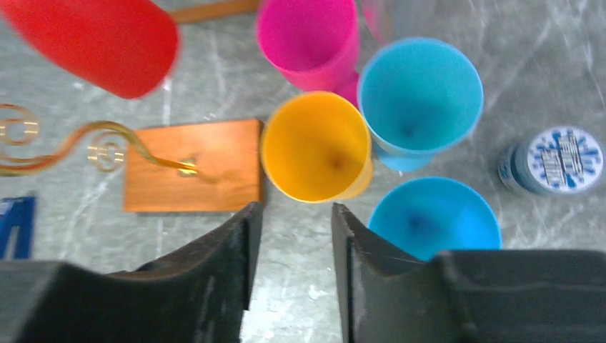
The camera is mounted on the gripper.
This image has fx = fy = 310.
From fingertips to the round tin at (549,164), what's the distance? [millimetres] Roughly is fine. 256
